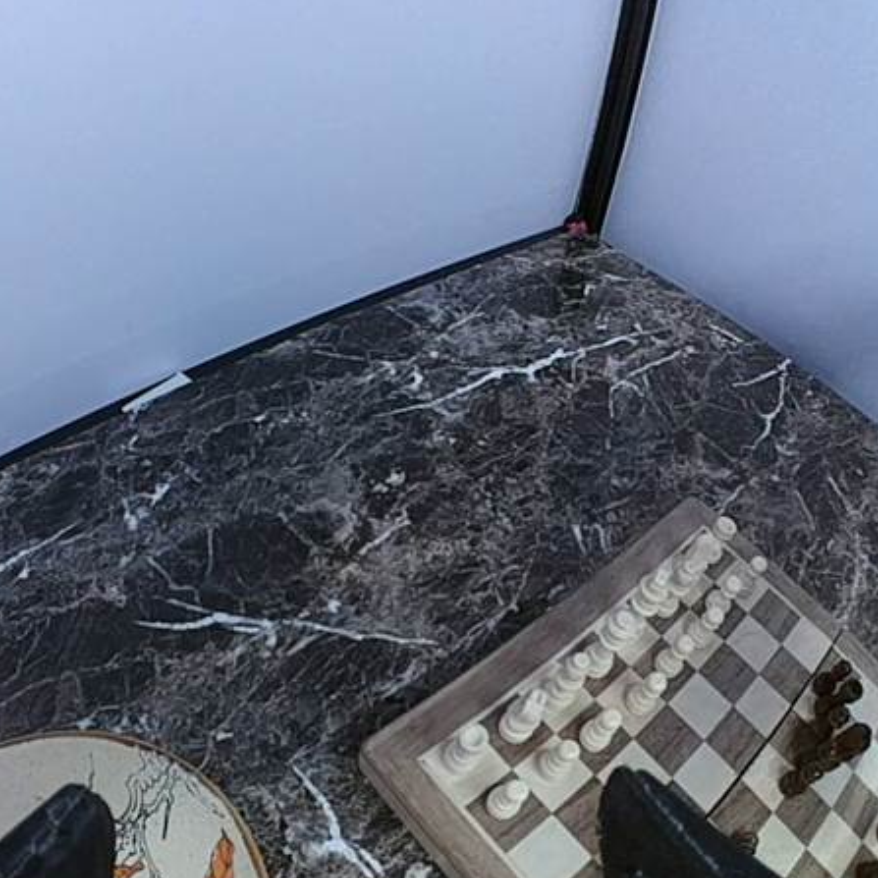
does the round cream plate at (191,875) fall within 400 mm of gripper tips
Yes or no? Yes.
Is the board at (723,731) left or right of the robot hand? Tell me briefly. I'd say right.
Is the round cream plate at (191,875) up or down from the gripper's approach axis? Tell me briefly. The gripper should go down.
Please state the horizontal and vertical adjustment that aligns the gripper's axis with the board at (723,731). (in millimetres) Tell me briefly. Shift 202 mm right and 168 mm down.
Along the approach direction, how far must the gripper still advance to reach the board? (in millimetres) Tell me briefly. 158 mm along the approach axis.
